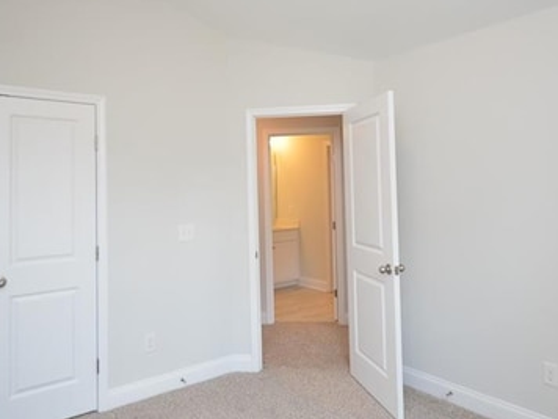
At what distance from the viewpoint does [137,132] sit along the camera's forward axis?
2.96 m

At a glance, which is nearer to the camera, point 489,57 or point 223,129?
point 489,57

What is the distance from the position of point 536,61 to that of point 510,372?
5.78ft

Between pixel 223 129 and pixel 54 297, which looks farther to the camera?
pixel 223 129

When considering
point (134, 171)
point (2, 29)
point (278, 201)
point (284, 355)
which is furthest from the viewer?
point (278, 201)

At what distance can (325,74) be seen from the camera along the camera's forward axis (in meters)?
3.28

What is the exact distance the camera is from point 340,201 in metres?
4.54

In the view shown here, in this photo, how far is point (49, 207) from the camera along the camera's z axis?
2.67 meters

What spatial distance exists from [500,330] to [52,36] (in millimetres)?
3172

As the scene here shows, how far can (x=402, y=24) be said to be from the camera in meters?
2.71

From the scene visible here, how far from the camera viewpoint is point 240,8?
2866 mm

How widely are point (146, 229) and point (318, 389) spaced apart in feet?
5.21

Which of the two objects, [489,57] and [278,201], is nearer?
[489,57]

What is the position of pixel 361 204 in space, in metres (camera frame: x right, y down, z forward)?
(0.56, -0.04, 3.03)

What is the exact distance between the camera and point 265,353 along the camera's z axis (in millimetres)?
3836

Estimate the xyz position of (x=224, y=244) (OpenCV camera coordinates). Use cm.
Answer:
(-41, 25, 343)

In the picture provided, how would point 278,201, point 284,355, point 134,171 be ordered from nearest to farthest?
point 134,171 < point 284,355 < point 278,201

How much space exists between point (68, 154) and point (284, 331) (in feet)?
8.59

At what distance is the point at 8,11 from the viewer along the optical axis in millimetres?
2468

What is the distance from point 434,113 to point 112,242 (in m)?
2.27

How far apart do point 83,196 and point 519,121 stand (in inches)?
103

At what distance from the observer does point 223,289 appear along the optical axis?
3.44 metres

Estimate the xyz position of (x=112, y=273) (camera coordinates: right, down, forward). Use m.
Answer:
(-1.06, 0.40, 2.91)
